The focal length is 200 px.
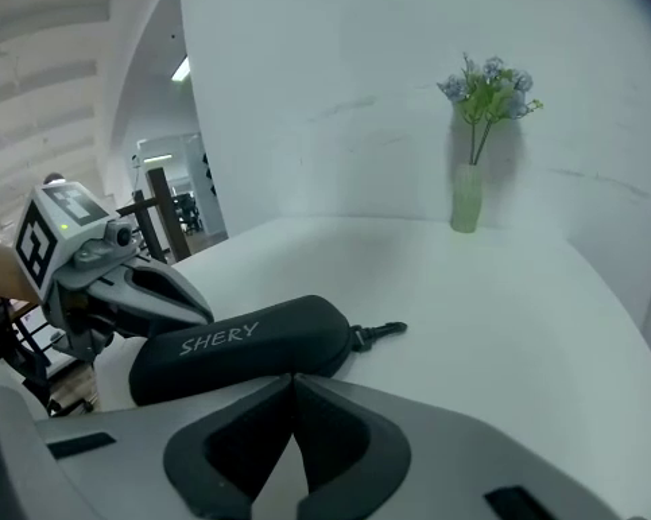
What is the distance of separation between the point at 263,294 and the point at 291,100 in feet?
1.844

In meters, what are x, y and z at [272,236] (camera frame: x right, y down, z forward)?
(-0.132, -0.061, 0.503)

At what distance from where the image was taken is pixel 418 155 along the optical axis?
0.416m

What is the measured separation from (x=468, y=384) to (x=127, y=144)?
17.364ft

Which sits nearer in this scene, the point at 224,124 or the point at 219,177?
the point at 224,124

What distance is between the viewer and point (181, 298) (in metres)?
0.158

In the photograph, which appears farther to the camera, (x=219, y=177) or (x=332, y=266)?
(x=219, y=177)

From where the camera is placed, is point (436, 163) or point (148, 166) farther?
point (148, 166)

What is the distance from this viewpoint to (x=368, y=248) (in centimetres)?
35.8

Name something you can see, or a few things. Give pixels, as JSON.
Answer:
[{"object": "case", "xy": [243, 338]}]

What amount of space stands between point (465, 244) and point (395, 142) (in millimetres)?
270

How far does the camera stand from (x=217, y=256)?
1.407 ft

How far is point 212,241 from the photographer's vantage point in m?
3.730

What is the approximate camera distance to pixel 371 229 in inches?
17.62

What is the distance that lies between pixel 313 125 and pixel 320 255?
0.392 m

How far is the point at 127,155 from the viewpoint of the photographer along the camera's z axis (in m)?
2.726

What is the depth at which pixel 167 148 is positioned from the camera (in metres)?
3.301

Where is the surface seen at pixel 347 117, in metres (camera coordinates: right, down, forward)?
(0.061, -0.352, 0.459)
